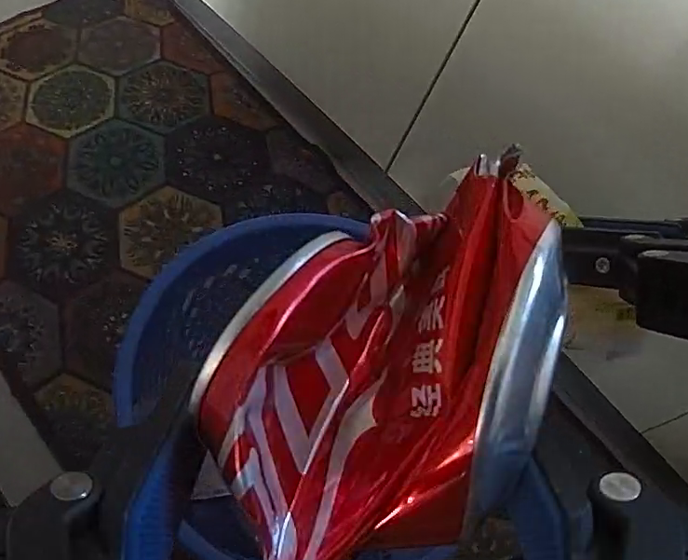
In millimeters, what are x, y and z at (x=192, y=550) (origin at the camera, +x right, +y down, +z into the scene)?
(-80, 145, 272)

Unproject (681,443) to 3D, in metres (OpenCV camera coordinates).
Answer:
(0.365, 0.188, 0.528)

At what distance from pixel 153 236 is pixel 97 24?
38.3 centimetres

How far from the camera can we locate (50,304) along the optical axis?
0.546 m

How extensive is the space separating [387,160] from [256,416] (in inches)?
21.50

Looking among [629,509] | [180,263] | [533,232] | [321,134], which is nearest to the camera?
[629,509]

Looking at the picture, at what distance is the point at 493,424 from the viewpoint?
8.1 centimetres

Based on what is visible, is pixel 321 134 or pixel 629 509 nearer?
pixel 629 509

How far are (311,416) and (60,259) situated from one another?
56.9 centimetres

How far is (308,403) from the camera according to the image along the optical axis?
9.4cm

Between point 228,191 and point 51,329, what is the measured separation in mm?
267

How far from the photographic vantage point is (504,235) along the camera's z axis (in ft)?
0.319

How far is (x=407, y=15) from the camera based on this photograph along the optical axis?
1.567 ft

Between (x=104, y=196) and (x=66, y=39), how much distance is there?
0.292 m

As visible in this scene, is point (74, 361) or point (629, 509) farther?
point (74, 361)

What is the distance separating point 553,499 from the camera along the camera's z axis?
0.249ft

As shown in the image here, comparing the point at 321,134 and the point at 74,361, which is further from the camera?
the point at 321,134

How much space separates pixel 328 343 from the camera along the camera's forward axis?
0.331 feet

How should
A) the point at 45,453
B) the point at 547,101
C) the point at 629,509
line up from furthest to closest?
the point at 45,453 > the point at 547,101 > the point at 629,509

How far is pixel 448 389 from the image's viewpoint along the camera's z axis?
0.281 feet

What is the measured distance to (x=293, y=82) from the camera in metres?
0.646

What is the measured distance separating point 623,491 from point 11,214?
66.3 centimetres

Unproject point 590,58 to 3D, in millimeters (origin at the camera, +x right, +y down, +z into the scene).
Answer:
(189, -165, 380)
